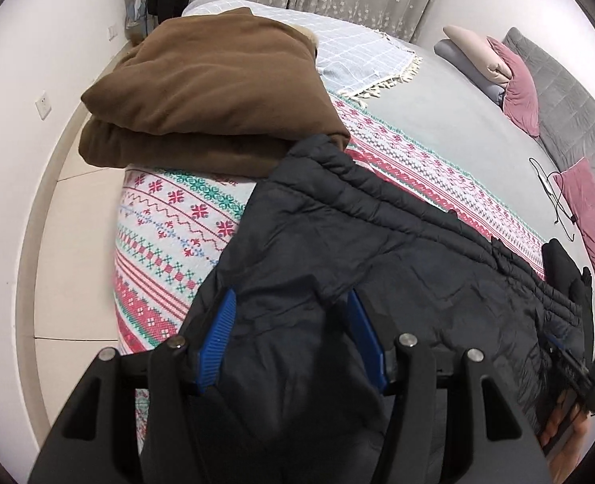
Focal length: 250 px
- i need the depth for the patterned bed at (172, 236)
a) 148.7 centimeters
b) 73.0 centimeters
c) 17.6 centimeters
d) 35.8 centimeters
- c
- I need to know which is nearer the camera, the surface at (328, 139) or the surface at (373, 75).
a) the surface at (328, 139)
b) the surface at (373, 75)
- a
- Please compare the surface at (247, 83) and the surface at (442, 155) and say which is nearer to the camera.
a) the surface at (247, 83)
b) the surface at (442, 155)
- a
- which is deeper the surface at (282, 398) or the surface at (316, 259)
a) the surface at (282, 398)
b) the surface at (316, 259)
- b
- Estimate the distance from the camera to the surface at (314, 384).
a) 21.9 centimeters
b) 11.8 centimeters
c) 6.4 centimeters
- b
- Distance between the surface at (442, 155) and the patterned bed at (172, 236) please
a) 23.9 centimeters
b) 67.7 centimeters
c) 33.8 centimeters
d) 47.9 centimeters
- d
